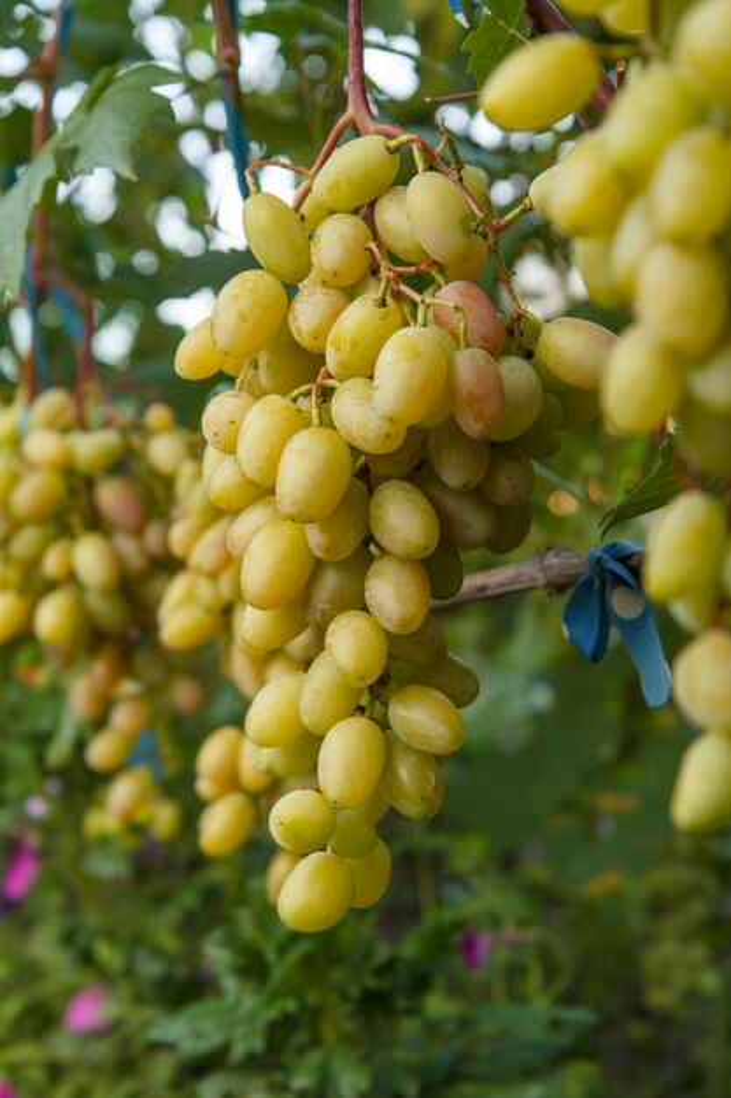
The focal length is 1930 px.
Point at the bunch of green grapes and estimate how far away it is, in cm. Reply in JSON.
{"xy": [358, 500], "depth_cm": 60.2}
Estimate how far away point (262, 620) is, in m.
0.634
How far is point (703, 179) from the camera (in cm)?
43.1
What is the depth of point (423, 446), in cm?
61.2
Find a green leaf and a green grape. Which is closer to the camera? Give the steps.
Green leaf: pixel (649, 490), depth ≈ 59.9 cm
Green grape: pixel (547, 74), depth ≈ 47.8 cm
Depths: 47.8 < 59.9
Closer: green grape
